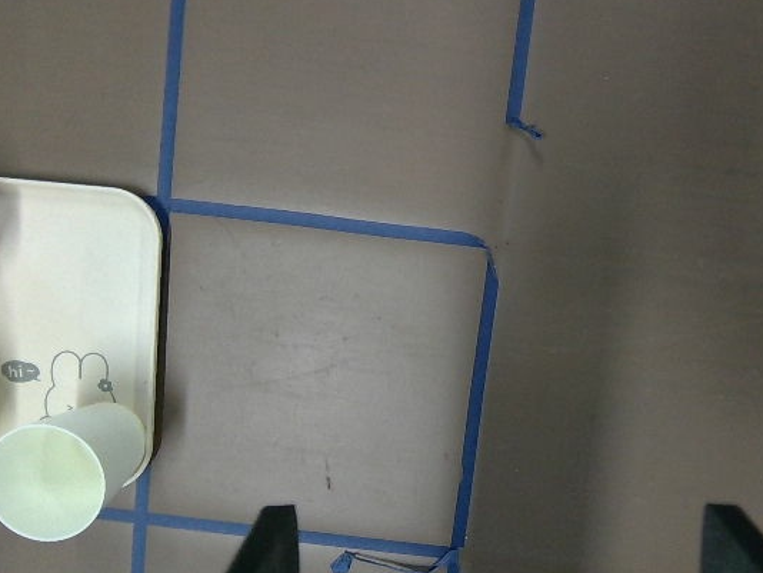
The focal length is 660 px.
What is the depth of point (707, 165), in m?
0.468
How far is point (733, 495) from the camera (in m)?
0.497
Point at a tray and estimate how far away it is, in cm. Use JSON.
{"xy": [77, 249], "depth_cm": 47.6}
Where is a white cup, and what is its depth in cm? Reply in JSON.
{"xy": [62, 466], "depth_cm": 47.6}
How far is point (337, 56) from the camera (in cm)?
46.1
